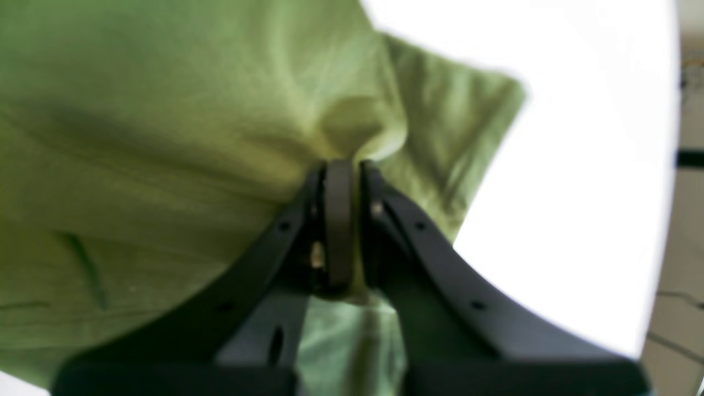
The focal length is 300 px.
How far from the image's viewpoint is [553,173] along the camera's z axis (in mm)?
163

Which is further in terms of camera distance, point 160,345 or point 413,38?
point 413,38

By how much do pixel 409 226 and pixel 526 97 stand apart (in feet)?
0.351

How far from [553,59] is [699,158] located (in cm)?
27.2

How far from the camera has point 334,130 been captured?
12.1 cm

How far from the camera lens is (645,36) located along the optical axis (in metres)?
0.171

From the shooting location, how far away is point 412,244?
0.076 metres

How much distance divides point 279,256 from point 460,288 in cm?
4.1

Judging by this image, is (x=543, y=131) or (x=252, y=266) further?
(x=543, y=131)

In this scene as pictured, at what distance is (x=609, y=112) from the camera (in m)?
0.170

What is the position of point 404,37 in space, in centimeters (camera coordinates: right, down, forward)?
(2.2, -6.6, 12.4)

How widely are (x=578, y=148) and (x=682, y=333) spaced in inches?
70.19

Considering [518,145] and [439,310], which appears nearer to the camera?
[439,310]

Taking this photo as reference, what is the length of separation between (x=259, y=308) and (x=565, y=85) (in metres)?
0.183

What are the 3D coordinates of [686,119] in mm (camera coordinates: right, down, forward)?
(1215, -286, 1070)

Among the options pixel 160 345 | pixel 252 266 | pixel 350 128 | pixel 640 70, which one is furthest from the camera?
pixel 640 70

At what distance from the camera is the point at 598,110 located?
0.167 meters

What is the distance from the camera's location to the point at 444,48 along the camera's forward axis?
130 millimetres

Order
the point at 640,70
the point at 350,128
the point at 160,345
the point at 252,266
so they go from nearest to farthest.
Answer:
the point at 160,345 < the point at 252,266 < the point at 350,128 < the point at 640,70

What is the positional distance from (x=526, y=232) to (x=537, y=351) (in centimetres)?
13.4

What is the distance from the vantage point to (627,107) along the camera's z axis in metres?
0.174

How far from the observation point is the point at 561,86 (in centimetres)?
15.7

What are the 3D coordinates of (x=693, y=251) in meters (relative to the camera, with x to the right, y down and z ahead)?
(1.390, 0.220, 1.199)
